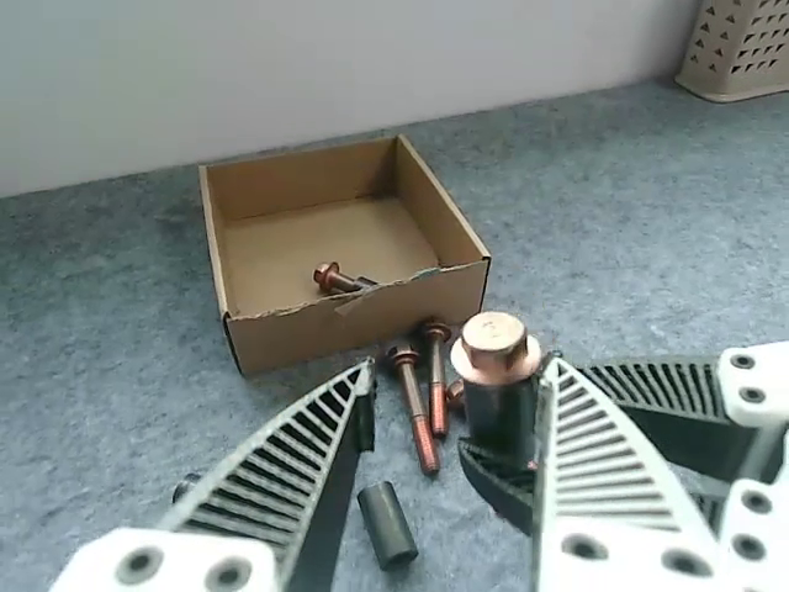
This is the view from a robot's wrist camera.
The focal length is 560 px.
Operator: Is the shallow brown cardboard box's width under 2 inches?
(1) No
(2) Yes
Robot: 1
